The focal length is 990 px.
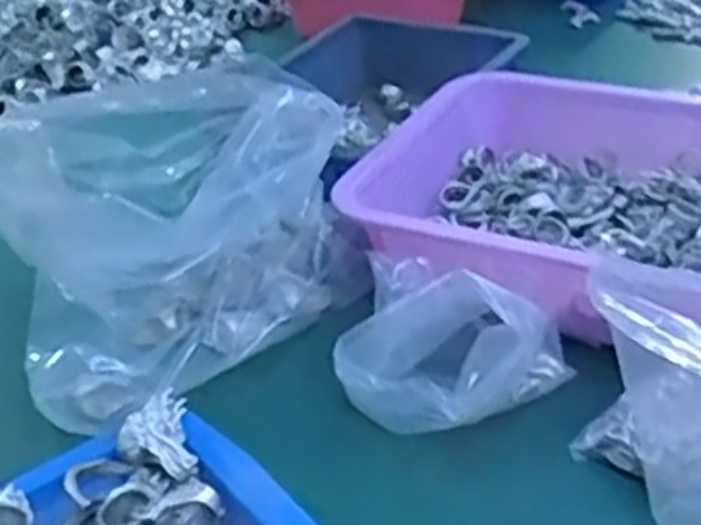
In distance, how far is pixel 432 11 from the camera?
101.0cm

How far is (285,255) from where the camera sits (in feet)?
2.193

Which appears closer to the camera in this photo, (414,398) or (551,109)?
(414,398)

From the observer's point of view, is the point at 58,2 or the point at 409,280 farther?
the point at 58,2

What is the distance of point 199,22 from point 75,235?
52.0cm

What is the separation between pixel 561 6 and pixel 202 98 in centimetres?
52.3

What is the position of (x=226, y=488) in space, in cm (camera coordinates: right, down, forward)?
(-5.1, 9.4, 41.1)

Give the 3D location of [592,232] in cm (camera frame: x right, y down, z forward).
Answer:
(16.1, -2.0, 65.1)

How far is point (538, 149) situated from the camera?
0.726m

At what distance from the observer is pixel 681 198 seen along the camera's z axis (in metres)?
0.651

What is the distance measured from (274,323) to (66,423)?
134mm

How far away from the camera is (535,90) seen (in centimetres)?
71.7

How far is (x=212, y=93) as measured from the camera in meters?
0.687

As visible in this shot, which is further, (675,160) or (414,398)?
(675,160)

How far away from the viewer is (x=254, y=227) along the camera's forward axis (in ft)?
2.088

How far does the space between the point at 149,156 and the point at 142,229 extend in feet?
0.403

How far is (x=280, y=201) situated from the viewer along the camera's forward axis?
635 millimetres

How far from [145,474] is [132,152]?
32.2 cm

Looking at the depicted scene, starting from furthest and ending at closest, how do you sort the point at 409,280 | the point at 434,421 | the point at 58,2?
the point at 58,2, the point at 409,280, the point at 434,421

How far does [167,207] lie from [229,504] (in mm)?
355

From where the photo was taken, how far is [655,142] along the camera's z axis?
678 millimetres

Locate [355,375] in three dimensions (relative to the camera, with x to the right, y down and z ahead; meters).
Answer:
(0.003, 0.062, 0.546)

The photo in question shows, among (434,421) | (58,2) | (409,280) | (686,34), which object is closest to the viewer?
(434,421)
